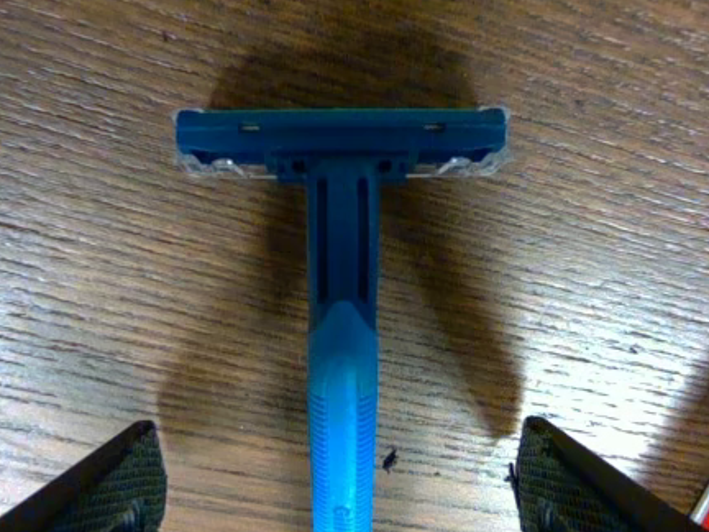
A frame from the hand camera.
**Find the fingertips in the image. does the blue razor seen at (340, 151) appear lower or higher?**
higher

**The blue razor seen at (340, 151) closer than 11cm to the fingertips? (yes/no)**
yes

